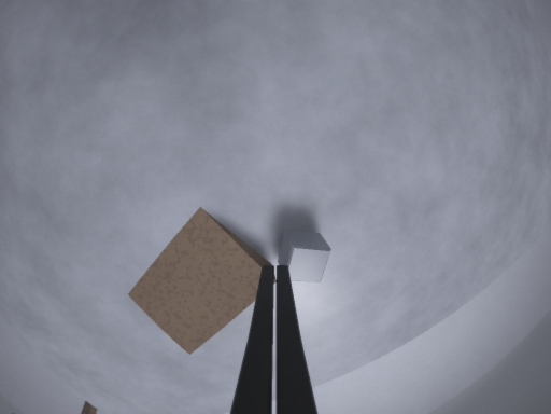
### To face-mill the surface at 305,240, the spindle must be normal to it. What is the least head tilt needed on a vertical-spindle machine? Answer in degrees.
90 degrees

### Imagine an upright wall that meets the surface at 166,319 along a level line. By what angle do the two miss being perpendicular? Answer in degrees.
19 degrees

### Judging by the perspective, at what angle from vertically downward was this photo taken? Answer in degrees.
21 degrees

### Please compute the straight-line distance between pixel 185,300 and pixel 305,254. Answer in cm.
10.9 cm

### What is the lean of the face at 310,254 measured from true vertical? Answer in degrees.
89 degrees

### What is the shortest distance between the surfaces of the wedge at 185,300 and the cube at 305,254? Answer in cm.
0.5 cm

